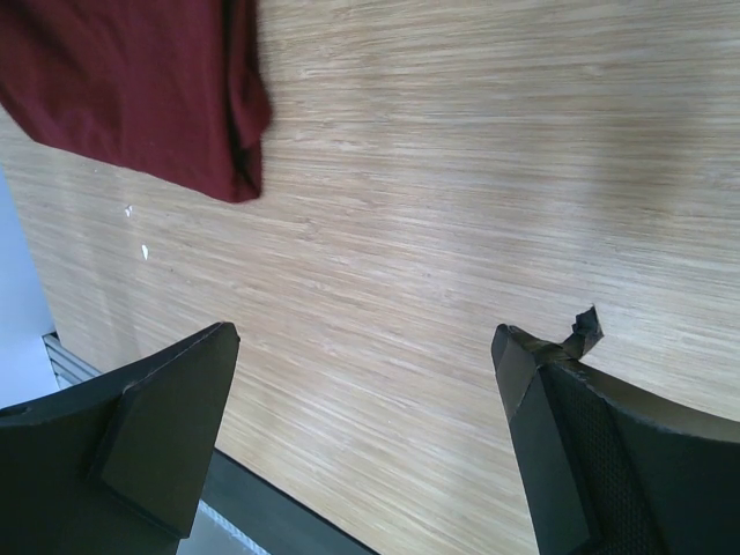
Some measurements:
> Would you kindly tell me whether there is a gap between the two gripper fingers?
Yes, they are apart.
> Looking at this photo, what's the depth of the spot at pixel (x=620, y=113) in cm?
17.8cm
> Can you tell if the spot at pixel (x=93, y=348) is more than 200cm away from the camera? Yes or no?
no
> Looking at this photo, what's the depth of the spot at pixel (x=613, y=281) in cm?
20.1cm
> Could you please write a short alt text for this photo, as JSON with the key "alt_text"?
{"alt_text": "A dark red cloth on a light wood-grain surface, with two dark gripper fingers reaching in from the bottom of the view."}
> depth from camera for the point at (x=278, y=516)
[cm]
46.4cm
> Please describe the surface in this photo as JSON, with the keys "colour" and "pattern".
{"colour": "light tan", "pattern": "streaky wood grain"}
